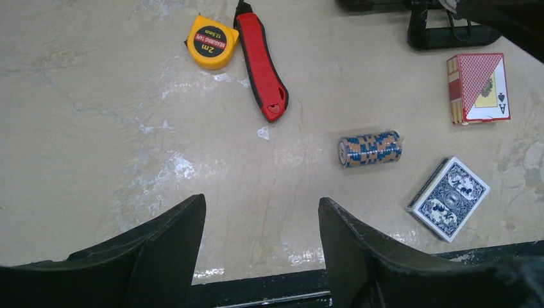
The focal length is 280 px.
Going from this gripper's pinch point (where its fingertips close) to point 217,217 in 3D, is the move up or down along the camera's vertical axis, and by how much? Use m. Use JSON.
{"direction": "down", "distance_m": 0.053}

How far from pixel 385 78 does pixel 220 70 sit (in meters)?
0.219

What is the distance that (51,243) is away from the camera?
0.329m

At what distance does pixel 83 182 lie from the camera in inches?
13.20

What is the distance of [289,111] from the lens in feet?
1.176

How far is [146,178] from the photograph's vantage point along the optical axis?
341 millimetres

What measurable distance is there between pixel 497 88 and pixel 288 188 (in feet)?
0.998

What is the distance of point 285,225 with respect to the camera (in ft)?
1.148

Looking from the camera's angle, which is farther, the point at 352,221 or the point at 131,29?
the point at 131,29

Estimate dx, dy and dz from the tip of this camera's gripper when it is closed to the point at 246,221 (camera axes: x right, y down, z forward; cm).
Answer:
(-2.9, 5.9, 19.9)

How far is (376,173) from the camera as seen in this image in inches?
14.26

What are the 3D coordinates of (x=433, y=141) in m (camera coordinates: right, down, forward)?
(0.213, -0.018, 0.370)

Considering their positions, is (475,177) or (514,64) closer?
(475,177)

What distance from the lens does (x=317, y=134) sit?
36.0 cm

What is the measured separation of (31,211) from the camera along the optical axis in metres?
0.329

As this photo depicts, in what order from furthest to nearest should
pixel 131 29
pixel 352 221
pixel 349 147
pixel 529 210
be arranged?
pixel 529 210 > pixel 131 29 > pixel 349 147 > pixel 352 221

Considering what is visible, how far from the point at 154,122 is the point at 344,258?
316 mm

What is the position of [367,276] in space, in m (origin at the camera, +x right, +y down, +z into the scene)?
(0.024, 0.032, 0.071)

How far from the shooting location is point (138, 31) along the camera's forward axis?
1.151 ft

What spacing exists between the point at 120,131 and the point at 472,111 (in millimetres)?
448

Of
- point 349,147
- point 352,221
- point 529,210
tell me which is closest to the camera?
point 352,221

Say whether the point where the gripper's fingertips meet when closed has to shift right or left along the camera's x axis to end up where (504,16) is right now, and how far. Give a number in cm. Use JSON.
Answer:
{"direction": "right", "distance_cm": 16.0}

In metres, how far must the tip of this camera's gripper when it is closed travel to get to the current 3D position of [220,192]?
0.209

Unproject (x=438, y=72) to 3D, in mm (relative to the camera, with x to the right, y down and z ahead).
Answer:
(224, -113, 376)

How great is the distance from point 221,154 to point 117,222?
151 mm

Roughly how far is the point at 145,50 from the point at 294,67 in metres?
0.192
